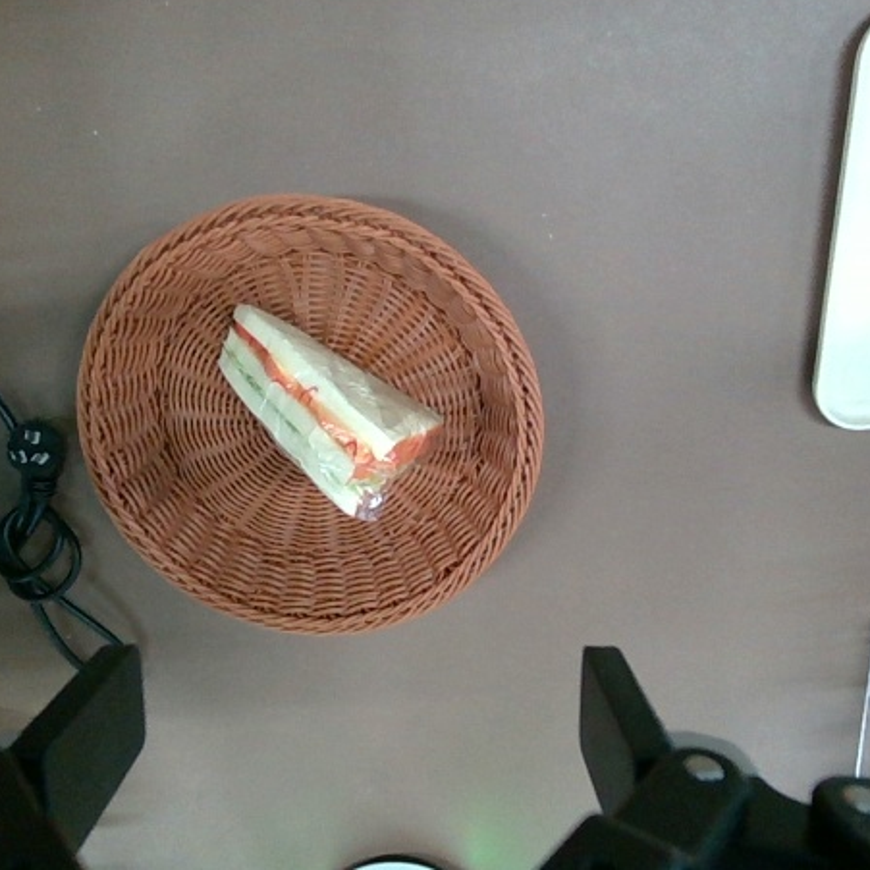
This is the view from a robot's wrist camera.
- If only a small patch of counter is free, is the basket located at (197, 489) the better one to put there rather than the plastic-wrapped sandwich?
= no
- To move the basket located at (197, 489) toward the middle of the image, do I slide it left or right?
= right
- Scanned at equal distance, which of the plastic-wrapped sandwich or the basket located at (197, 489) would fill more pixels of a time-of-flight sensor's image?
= the basket
